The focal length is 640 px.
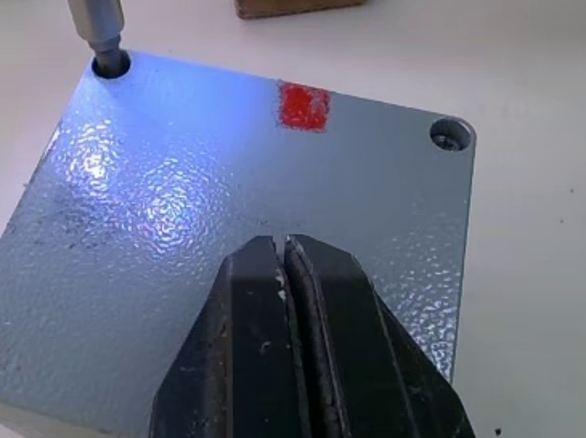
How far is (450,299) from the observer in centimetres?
10.3

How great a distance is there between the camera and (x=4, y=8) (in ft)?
0.651

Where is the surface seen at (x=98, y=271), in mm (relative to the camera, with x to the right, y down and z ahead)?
(-31, 8, 98)

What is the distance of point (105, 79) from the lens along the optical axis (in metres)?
0.117

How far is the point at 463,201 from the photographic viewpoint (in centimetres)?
11.2

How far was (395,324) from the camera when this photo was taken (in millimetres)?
76

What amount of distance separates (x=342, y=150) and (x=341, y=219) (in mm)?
14

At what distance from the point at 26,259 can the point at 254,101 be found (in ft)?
0.164

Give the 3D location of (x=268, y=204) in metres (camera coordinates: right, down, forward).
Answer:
(-0.004, -0.002, 0.107)

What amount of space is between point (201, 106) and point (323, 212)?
3.1 centimetres

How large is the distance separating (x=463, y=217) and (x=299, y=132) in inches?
1.26

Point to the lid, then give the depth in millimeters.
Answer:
(220, 228), 104 millimeters

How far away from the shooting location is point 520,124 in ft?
0.631

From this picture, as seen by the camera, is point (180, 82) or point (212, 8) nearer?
point (180, 82)

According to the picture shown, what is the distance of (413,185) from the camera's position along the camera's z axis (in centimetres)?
11.2

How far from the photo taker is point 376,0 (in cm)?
21.4

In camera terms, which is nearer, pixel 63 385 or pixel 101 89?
pixel 63 385

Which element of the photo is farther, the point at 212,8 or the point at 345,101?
the point at 212,8
